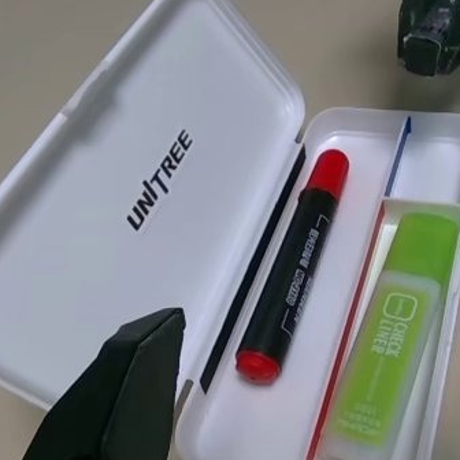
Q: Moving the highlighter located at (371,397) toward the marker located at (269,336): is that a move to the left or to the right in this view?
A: Left.
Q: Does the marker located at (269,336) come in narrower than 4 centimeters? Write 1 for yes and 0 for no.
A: 1
